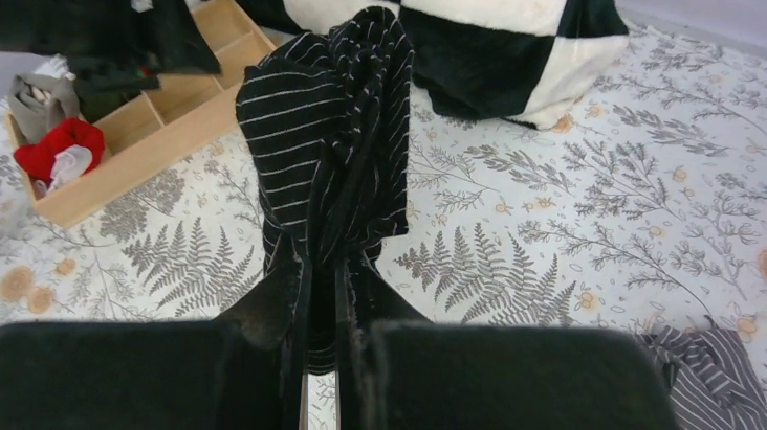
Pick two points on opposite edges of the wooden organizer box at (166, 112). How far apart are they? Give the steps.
Actual span: about 31.8 cm
Opposite edges: (53, 221), (257, 26)
Apparent span = sqrt((257 - 53)^2 + (221 - 26)^2) = 282 px
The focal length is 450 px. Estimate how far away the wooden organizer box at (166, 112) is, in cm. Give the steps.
Depth = focal length * actual span / apparent span = 450 * 31.8 / 282 = 50.7 cm
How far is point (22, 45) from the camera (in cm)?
27.8
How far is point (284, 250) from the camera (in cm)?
12.4
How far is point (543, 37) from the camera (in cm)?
40.0
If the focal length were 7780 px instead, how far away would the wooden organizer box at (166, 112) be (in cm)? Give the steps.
Depth = focal length * actual span / apparent span = 7780 * 31.8 / 282 = 877.3 cm
